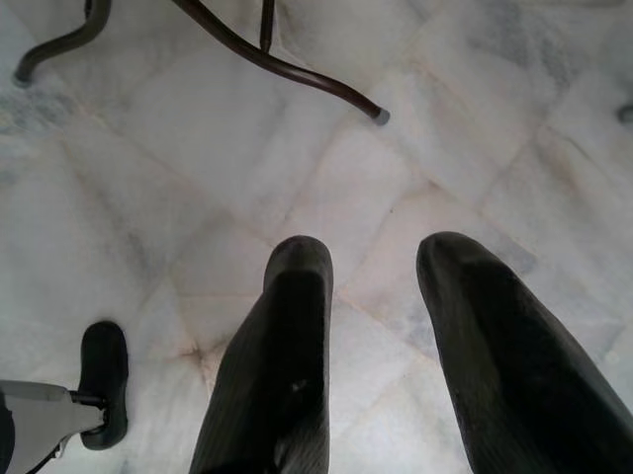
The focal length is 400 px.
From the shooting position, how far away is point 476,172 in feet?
2.245

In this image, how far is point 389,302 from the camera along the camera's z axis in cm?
65.9

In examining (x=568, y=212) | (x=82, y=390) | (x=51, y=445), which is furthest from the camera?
(x=568, y=212)

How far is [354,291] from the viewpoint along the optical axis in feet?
2.162

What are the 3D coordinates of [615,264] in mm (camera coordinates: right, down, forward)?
(507, 48, 676)

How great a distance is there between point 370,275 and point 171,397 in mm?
373

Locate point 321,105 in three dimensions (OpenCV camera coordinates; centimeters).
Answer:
(0.8, -22.4, 68.3)

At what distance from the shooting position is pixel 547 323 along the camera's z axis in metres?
0.070

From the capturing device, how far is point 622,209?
0.685 meters

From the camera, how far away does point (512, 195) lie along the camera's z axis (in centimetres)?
68.3

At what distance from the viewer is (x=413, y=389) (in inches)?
25.49

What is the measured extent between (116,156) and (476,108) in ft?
2.044

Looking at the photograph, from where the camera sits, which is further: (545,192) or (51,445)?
(545,192)

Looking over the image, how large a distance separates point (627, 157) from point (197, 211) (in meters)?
0.751

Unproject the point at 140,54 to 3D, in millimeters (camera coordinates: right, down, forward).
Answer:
(-303, -312, 680)

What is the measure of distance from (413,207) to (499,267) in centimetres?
60.8

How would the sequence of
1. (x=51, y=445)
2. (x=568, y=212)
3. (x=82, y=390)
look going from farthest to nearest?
1. (x=568, y=212)
2. (x=82, y=390)
3. (x=51, y=445)

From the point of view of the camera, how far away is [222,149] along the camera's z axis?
0.670 metres

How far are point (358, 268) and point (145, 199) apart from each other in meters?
0.370

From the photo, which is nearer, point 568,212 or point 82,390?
point 82,390

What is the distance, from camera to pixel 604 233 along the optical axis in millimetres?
681

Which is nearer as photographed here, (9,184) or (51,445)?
(51,445)

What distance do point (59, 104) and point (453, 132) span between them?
26.55 inches
